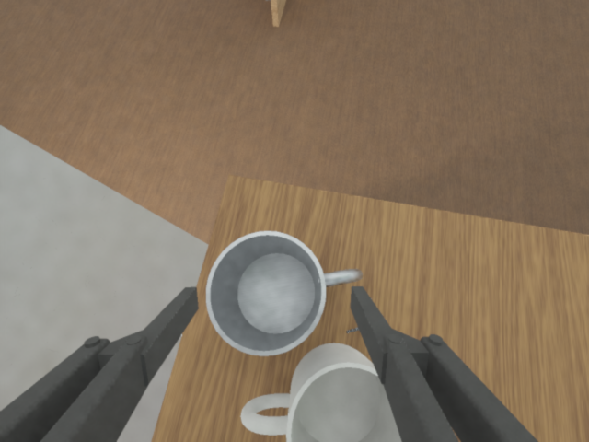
What's the camera depth reading for the mug seen at (269, 293)?
In this image, the depth of the mug seen at (269, 293) is roughly 26 centimeters.
What's the camera depth reading for point (282, 113)?
In this image, the depth of point (282, 113) is roughly 136 centimeters.
What's the camera depth reading for point (269, 168)?
In this image, the depth of point (269, 168) is roughly 127 centimeters.
What's the camera depth reading for point (380, 168)?
In this image, the depth of point (380, 168) is roughly 126 centimeters.
